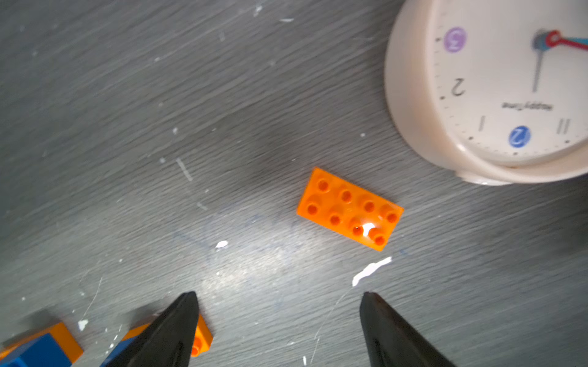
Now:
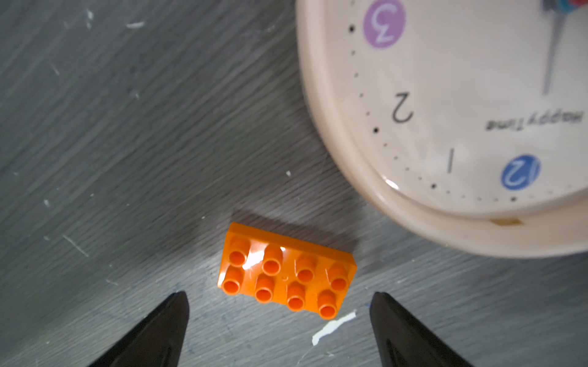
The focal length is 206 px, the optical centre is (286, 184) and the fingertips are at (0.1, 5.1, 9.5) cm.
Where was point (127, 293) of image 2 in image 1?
[211, 218]
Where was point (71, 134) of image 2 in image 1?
[216, 82]
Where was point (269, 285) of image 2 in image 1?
[339, 214]
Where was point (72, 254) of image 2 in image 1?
[178, 177]
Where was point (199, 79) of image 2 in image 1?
[318, 61]
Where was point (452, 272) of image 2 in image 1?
[466, 229]
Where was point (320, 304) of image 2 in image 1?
[373, 235]
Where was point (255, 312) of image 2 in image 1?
[313, 248]
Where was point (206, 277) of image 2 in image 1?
[281, 211]
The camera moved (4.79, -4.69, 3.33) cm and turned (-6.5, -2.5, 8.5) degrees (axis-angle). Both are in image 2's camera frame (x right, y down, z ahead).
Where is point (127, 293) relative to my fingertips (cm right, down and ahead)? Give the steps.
Match in image 1: (211, 218)
Lens distortion: small
Corrected for the turn = (211, 218) rotated by (6.5, 2.5, -8.5) degrees = (226, 204)
Parallax in x = 226 − 127 = 99 px
Pixels from centre = 226 − 286 = -60 px
Depth = (focal length × move right − pixels from centre × move ahead) ÷ parallax = (206 × 4.79 − (-60) × 3.33) ÷ 99 = (986.74 − (-199.8)) ÷ 99 = 1186.54 ÷ 99 = 12.0 cm
Right of the camera ≈ -9.3 cm
Down from the camera ≈ 6.0 cm
From the fingertips = (right, down, depth) − fingertips = (-9.3, 6.0, 12.0) − (0.1, 5.1, 9.5) = (-9.4, 0.9, 2.5) cm
Between the fingers? no
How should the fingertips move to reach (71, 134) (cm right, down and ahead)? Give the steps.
Match in image 1: (216, 82)
Lens distortion: small
Corrected for the turn = (216, 82) rotated by (6.5, 2.5, -8.5) degrees = (205, 65)
Parallax in x = 205 − 71 = 134 px
Pixels from centre = 205 − 286 = -81 px
Depth = (focal length × move right − pixels from centre × move ahead) ÷ parallax = (206 × 4.79 − (-81) × 3.33) ÷ 134 = (986.74 − (-269.73)) ÷ 134 = 1256.47 ÷ 134 = 9.4 cm
Right of the camera ≈ -9.8 cm
Down from the camera ≈ -2.1 cm
From the fingertips = (right, down, depth) − fingertips = (-9.8, -2.1, 9.4) − (0.1, 5.1, 9.5) = (-9.9, -7.2, -0.1) cm
Between the fingers? no
